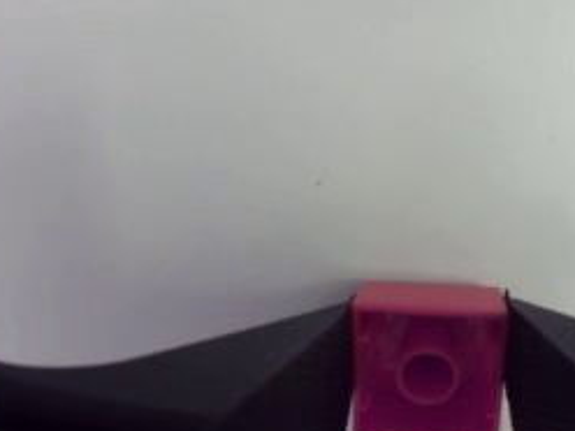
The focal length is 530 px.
### Looking at this photo, what's the depth of the red brick at <430, 364>?
99 mm

### So how far away from us is the surface at <103, 200> in this picture?
144 mm

### From the camera's point of view, is the surface at <35, 253> or the surface at <439, 54> farther away?
The surface at <35, 253>

### Camera-to-surface at <54, 191> range?
150 mm

### What depth would a depth sensor at the camera report for the surface at <179, 156>?
135 mm

### Depth to the surface at <184, 230>, please.
137 mm

